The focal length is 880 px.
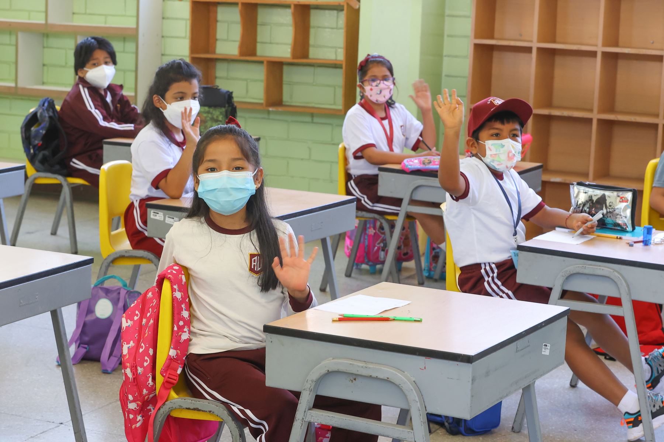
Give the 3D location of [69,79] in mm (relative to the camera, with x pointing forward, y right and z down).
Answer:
(7152, -2139, -1161)

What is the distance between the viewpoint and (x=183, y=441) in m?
2.17

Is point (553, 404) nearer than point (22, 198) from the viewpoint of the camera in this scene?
Yes

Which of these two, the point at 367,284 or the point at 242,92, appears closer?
the point at 367,284

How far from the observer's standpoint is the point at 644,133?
525cm

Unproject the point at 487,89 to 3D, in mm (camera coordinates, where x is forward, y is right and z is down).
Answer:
(5582, 988, -840)

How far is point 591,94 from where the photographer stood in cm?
540

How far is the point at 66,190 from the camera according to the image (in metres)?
5.23

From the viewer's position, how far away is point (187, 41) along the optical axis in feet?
22.0

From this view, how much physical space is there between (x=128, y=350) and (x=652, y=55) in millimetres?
4039

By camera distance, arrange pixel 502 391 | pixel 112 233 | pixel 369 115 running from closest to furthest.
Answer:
pixel 502 391 → pixel 112 233 → pixel 369 115

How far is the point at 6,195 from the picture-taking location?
4176 millimetres

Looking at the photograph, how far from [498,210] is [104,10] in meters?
4.93

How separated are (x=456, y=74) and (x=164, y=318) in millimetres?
4132

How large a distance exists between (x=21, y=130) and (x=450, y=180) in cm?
340

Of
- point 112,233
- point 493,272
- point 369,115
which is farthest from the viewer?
point 369,115

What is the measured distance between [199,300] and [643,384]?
144 centimetres

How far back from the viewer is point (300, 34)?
20.4 ft

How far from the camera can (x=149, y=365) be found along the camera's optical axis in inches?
81.2

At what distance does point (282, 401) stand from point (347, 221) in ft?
5.66

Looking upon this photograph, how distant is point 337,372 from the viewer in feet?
5.81

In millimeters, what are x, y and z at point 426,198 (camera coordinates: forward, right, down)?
(4250, 457, -108)

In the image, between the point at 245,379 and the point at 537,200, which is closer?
the point at 245,379
